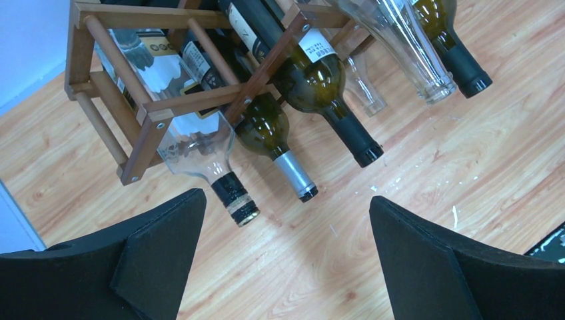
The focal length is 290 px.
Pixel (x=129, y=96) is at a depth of 31.5 cm.
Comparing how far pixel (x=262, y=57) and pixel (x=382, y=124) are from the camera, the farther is pixel (x=382, y=124).
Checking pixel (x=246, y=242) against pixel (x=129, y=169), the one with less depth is pixel (x=129, y=169).
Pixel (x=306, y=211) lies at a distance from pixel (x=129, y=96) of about 29.4 cm.
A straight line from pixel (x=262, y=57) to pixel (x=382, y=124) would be 25.1 cm long.
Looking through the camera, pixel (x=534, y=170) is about 46.0 cm away.
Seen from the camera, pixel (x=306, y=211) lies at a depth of 46.2 cm.
